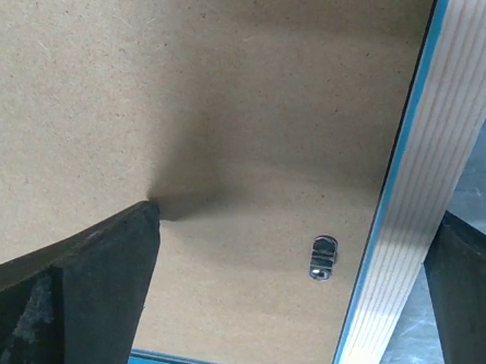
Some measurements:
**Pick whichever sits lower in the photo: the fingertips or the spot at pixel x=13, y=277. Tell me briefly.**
In the photo, the spot at pixel x=13, y=277 appears lower than the fingertips.

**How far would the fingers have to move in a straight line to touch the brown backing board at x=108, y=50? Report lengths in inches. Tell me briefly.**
About 2.7 inches.

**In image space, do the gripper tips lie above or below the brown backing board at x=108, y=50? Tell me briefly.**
The gripper tips appear below the brown backing board at x=108, y=50 in the picture.

